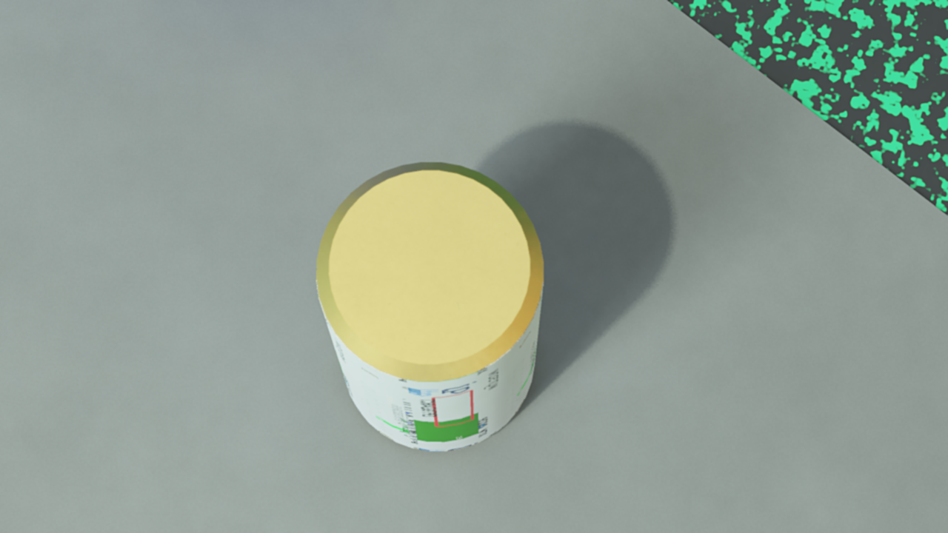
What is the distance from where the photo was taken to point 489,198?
58.7cm

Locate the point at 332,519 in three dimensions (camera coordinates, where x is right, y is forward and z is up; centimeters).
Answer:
(-4.8, 68.5, -8.6)

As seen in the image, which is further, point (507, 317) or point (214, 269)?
point (214, 269)

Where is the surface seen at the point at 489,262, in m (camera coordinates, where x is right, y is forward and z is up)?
(0.005, 0.582, 0.001)

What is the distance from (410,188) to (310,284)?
0.128 meters

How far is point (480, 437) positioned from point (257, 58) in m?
0.163

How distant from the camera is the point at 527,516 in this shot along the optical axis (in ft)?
2.246

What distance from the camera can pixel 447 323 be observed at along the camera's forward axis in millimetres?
577

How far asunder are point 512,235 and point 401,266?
3.3cm

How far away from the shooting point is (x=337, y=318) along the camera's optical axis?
57.9 cm

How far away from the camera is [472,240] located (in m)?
0.584

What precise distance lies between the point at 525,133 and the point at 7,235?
0.187 metres

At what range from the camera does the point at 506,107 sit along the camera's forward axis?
28.49 inches

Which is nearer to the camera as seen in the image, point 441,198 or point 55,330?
point 441,198

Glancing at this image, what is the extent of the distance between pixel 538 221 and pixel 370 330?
0.490 feet

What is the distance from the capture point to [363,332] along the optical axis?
22.70 inches

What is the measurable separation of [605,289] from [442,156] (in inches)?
2.96

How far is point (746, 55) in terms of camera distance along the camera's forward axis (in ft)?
2.395

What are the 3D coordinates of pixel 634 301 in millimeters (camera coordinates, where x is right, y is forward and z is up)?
(56, 704, -12)

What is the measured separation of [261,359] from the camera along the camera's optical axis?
2.295 ft
